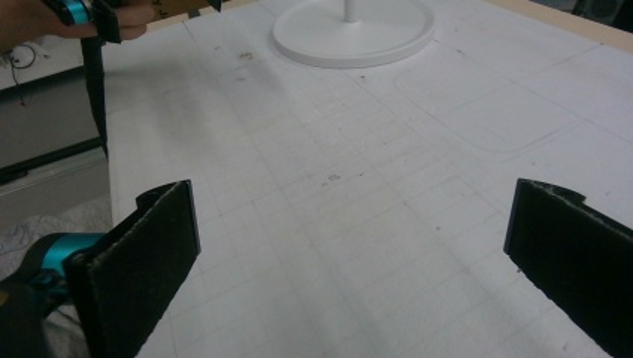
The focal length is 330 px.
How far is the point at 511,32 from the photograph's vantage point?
1.247ft

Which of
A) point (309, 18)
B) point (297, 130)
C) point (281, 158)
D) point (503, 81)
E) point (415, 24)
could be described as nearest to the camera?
point (281, 158)

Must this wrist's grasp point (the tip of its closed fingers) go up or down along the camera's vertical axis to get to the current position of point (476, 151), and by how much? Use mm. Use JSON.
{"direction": "up", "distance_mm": 28}

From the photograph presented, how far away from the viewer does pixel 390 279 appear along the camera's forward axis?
0.191 metres

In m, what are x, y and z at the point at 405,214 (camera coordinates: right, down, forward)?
(0.061, 0.024, 0.221)

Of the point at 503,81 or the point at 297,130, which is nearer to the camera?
the point at 297,130

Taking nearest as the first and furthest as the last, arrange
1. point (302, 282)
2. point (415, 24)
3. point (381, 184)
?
point (302, 282), point (381, 184), point (415, 24)

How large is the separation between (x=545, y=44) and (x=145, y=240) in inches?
17.20

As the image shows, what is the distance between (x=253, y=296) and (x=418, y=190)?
13.4 centimetres

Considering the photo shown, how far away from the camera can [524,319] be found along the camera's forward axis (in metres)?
0.169

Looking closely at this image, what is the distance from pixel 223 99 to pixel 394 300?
26.2cm

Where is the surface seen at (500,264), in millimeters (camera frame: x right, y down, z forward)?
(109, 51, 190)

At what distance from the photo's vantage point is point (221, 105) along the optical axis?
13.14 inches

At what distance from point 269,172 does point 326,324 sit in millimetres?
127

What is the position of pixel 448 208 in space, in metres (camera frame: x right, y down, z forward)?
(0.090, 0.020, 0.221)

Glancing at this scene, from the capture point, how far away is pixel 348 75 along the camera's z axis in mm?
348

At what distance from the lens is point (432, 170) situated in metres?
0.245

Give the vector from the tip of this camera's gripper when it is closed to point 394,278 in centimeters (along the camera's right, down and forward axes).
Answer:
(3.7, 5.2, 7.8)

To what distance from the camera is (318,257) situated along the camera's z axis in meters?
0.205

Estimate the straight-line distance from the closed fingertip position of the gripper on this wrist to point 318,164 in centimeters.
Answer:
15.0

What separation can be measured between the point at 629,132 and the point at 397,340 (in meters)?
0.250

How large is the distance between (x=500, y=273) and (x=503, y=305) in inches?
0.74

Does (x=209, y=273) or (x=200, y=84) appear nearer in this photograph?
(x=209, y=273)

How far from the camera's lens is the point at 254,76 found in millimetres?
366

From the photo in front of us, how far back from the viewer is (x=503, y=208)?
8.51 inches

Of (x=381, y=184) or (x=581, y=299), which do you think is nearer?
(x=581, y=299)

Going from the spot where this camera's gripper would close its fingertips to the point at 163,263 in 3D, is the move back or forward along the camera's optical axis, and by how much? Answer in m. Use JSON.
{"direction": "back", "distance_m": 0.039}
